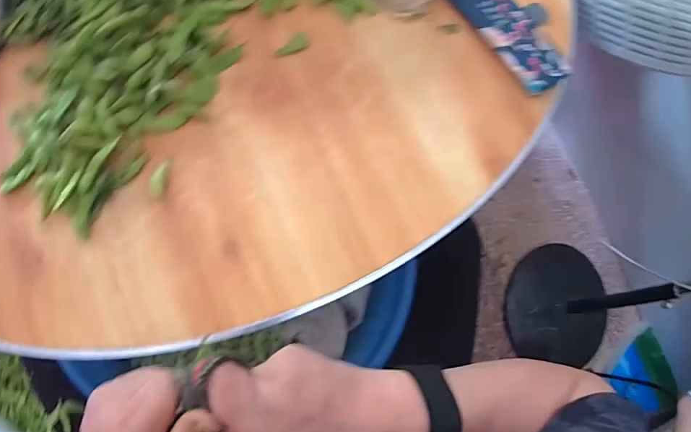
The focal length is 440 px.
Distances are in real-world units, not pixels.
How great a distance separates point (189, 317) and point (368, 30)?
294 millimetres

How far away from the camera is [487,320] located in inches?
44.50

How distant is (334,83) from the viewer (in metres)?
0.371

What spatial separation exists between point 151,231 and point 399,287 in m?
0.269

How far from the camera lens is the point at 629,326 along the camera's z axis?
1205 millimetres

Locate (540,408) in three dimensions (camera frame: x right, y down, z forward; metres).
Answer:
(0.144, 0.141, 0.282)

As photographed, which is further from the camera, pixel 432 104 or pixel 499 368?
pixel 432 104

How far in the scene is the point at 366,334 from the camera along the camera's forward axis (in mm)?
468

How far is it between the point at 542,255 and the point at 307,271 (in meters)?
1.070

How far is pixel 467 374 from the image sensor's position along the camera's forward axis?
277mm

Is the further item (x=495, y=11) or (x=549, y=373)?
(x=495, y=11)

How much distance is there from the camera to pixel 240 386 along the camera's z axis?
214mm

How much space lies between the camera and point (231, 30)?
0.354m

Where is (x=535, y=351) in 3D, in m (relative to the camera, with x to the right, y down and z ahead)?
(0.554, 0.393, 1.163)

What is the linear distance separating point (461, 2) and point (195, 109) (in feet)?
0.972

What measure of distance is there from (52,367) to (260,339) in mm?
268

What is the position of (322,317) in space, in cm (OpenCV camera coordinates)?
(-2.6, 11.4, 49.3)

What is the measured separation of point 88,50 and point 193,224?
171mm

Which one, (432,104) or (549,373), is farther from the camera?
(432,104)

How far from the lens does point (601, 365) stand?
1.130m

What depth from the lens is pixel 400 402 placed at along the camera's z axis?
0.250m
